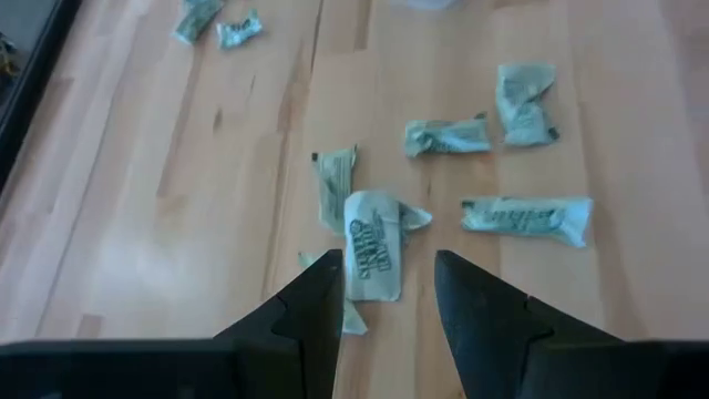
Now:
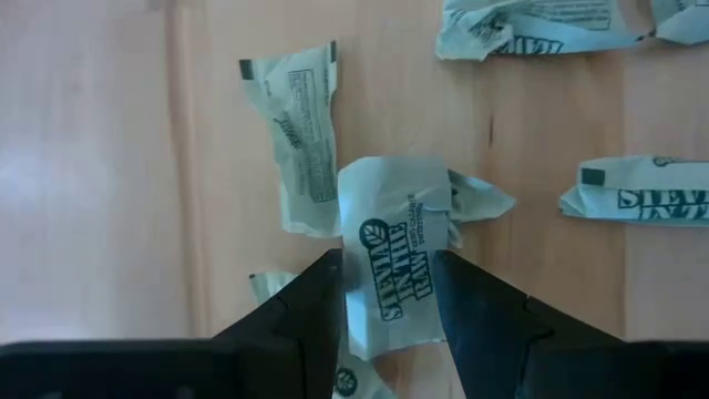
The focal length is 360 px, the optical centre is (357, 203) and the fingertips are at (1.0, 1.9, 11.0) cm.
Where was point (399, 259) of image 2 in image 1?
[368, 244]
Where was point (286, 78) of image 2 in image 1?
[332, 160]
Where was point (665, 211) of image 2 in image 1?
[507, 223]
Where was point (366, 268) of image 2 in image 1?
[351, 246]
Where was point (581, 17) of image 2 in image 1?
[465, 135]
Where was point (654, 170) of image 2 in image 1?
[501, 202]
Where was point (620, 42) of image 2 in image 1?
[487, 146]
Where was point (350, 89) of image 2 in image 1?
[362, 168]
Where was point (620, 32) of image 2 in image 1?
[485, 141]
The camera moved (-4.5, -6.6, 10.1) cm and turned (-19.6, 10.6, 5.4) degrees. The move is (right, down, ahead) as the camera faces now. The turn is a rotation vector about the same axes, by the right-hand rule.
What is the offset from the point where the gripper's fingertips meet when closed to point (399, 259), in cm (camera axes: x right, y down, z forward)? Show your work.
In image 1: (368, 244)
Lens distortion: small
Corrected for the turn = (368, 244) rotated by (19.6, -10.6, -5.4) degrees = (298, 121)
Shift in y = 121 - 259 = -138 px
Pixels from centre = 121 - 203 = -82 px
Depth = (focal length · move down - pixels from centre · move ahead) / shift = (360 · (-6.6) - (-82) · 10.1) / (-138) = (-2376 - (-828.2)) / (-138) = -1547.8 / (-138) = 11.2 cm
Right of the camera = (x - centre x) · depth / focal length = (399 - 357) · 11.2 / 360 = 1.3 cm
Down from the camera = (y - centre y) · depth / focal length = (259 - 203) · 11.2 / 360 = 1.7 cm
From the fingertips = (right, down, depth) - fingertips = (1.3, 1.7, 11.2) - (1.0, 1.9, 11.0) = (0.3, -0.2, 0.2) cm
Is that point where the fingertips would close? yes
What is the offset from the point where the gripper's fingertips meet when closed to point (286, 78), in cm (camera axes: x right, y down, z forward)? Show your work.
In image 1: (332, 160)
Lens distortion: small
Corrected for the turn = (332, 160) rotated by (19.6, -10.6, -5.4) degrees = (245, 27)
Shift in y = 27 - 78 = -51 px
Pixels from centre = 27 - 203 = -176 px
Depth = (focal length · move down - pixels from centre · move ahead) / shift = (360 · (-6.6) - (-176) · 10.1) / (-51) = (-2376 - (-1777.6)) / (-51) = -598.4 / (-51) = 11.7 cm
Right of the camera = (x - centre x) · depth / focal length = (286 - 357) · 11.7 / 360 = -2.3 cm
Down from the camera = (y - centre y) · depth / focal length = (78 - 203) · 11.7 / 360 = -4.1 cm
From the fingertips = (right, down, depth) - fingertips = (-2.3, -4.1, 11.7) - (1.0, 1.9, 11.0) = (-3.3, -6.0, 0.7) cm
Is that point where the fingertips would close? no
